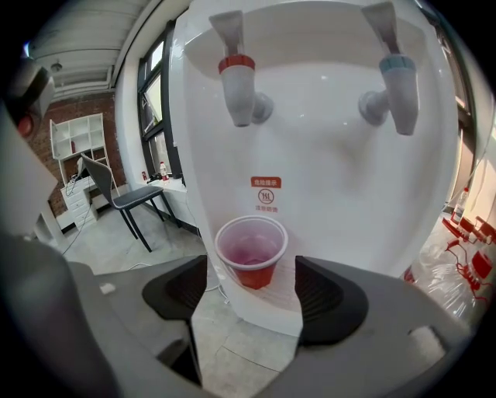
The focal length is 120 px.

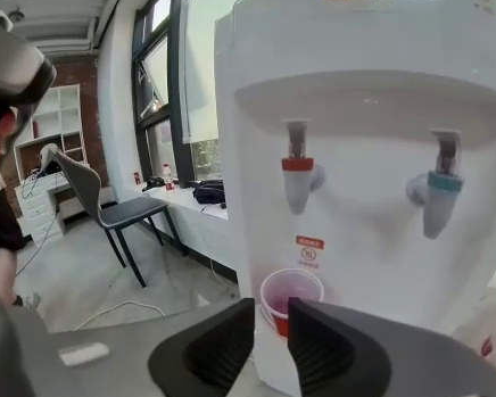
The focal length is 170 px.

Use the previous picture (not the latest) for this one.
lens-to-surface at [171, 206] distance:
94.4cm
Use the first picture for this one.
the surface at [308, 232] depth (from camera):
12.3cm
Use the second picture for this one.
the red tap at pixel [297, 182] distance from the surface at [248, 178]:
7.2cm
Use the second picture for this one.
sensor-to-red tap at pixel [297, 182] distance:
12.6cm
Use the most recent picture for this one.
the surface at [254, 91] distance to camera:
14.5cm
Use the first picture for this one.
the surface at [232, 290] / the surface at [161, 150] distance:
188.3cm
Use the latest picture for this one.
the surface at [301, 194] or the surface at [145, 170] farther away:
the surface at [145, 170]
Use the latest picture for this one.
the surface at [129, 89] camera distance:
165.3cm
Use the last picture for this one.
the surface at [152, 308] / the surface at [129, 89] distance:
219.9cm
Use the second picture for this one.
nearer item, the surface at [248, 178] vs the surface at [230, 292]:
the surface at [248, 178]
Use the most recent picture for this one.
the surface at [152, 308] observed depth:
74.8cm
